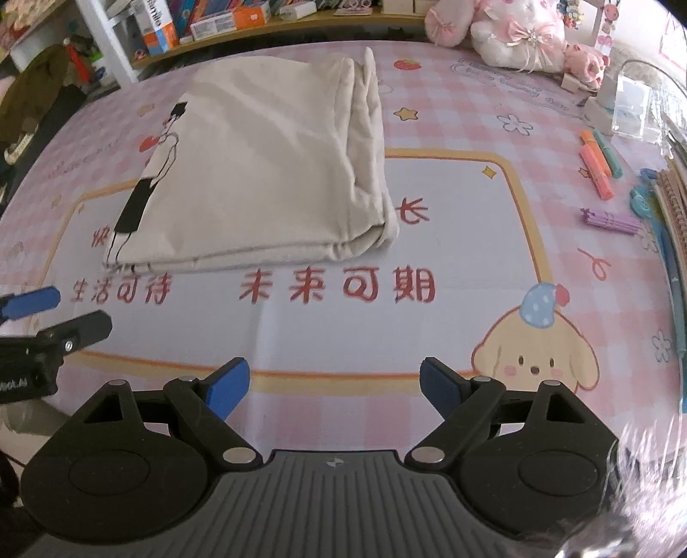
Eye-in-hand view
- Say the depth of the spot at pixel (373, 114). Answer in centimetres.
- Close to 27.6 cm.
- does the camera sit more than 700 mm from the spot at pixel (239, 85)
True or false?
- false
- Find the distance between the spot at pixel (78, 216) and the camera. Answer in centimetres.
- 30.2 cm from the camera.
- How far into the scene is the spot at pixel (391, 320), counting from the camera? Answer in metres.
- Looks like 0.203 m.
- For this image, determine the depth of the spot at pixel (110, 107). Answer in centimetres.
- Estimated at 45.6 cm.
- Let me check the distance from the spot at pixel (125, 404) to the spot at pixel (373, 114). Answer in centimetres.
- About 30.1 cm, straight-line.
